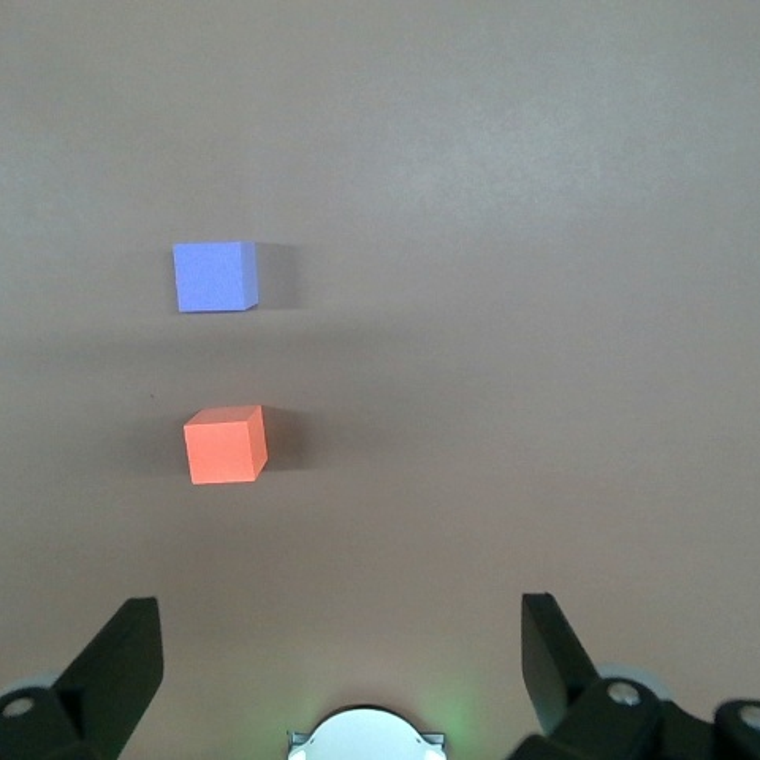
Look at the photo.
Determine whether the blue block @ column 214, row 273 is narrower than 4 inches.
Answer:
Yes.
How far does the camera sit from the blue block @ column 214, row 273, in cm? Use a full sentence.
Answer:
The depth of the blue block @ column 214, row 273 is 54.1 centimeters.
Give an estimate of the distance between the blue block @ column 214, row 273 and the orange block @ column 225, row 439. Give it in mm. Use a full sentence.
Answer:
The distance from the blue block @ column 214, row 273 to the orange block @ column 225, row 439 is 156 millimeters.
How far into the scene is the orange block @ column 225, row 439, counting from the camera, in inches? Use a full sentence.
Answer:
Along the camera's viewing axis, the orange block @ column 225, row 439 is 22.8 inches out.
